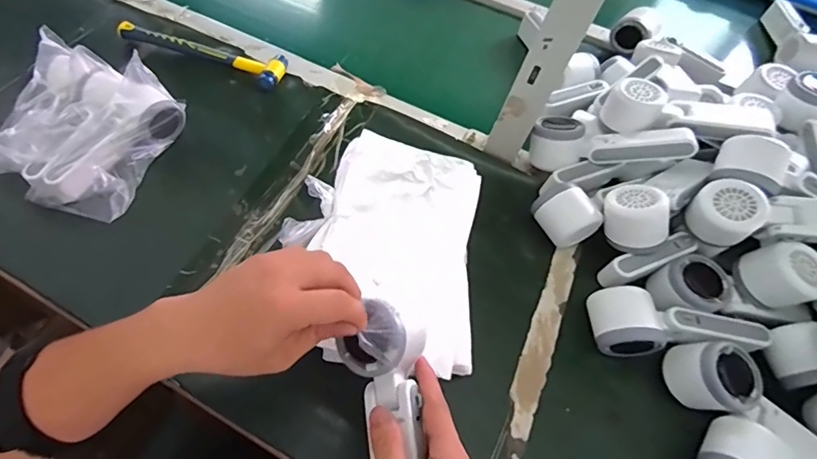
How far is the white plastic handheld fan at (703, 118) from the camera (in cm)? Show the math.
Edge pixels: (601, 109), (775, 120)
True size across the view: about 20.2 cm
Size in the image = sqrt((775 - 601)^2 + (120 - 109)^2) = 174 px
Focal length: about 480 px
Depth = focal length * true size / size in the image = 480 * 20.2 / 174 = 55.7 cm
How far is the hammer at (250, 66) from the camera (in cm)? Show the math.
Edge pixels: (118, 34), (286, 72)
True size across the view: about 24.0 cm
Size in the image = sqrt((286 - 118)^2 + (72 - 34)^2) = 172 px
Depth = focal length * true size / size in the image = 480 * 24.0 / 172 = 67.0 cm
